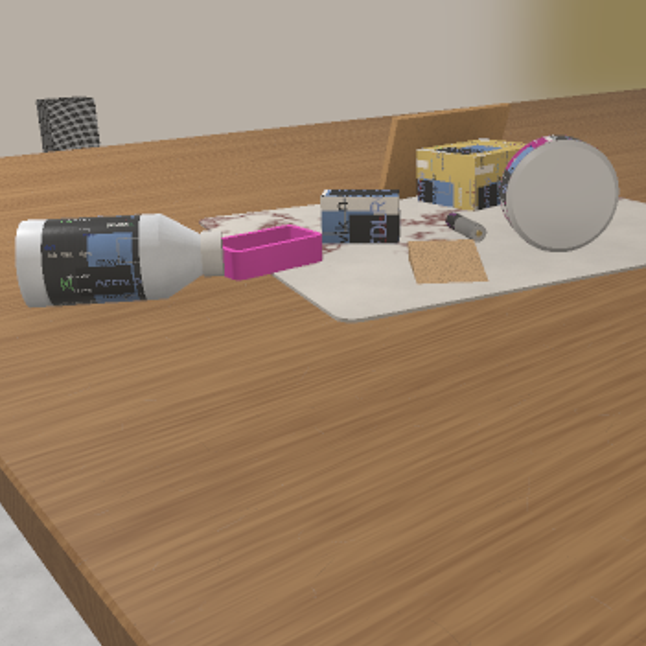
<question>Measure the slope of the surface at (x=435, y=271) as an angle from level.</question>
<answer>12 degrees</answer>
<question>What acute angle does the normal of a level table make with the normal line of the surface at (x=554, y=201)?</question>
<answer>90 degrees</answer>
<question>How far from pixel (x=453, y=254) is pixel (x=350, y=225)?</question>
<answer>102 mm</answer>
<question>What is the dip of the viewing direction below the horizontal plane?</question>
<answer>20 degrees</answer>
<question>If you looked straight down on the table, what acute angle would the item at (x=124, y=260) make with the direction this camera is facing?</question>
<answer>86 degrees</answer>
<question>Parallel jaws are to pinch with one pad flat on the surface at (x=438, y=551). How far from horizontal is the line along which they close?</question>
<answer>90 degrees</answer>
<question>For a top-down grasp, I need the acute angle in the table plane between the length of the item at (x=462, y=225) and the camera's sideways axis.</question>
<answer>75 degrees</answer>
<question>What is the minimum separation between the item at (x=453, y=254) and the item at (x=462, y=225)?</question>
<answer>40 mm</answer>
